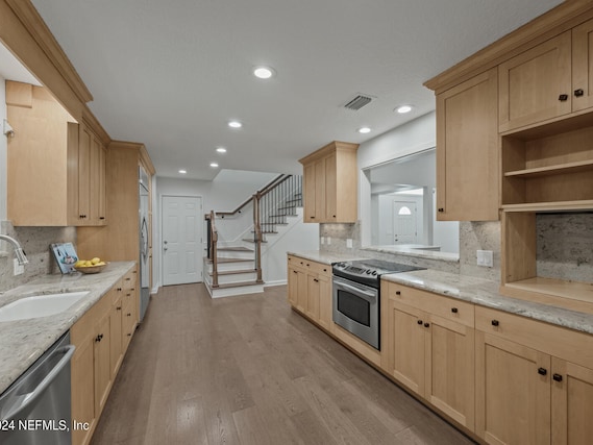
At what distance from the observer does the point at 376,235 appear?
6.63 metres

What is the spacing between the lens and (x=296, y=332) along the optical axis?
3.62m

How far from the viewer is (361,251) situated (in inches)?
150

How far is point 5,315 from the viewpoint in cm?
178

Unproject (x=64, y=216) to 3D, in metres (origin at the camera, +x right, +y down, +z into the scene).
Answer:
(-1.91, -0.05, 2.40)

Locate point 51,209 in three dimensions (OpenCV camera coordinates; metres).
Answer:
(-1.97, -0.10, 2.36)

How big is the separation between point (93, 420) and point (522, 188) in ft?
10.7

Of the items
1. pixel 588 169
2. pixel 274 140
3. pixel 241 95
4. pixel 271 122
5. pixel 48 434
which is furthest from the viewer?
pixel 274 140

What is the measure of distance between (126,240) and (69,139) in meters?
1.68

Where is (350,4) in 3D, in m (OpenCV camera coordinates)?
(0.28, -1.12, 1.42)

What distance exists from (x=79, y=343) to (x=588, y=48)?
3.18 metres

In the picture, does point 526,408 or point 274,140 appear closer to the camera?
point 526,408

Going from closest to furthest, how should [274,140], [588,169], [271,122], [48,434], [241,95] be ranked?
[48,434]
[588,169]
[241,95]
[271,122]
[274,140]

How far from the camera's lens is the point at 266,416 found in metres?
2.08

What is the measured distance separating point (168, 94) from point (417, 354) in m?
2.96

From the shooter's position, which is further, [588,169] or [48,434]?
[588,169]

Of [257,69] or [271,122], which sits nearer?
[257,69]

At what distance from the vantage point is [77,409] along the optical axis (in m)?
1.57

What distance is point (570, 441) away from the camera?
4.06 feet

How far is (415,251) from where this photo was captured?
297 centimetres

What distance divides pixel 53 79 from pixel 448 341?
10.4 ft

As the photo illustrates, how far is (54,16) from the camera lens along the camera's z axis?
155 centimetres

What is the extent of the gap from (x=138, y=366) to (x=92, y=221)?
1.60 metres
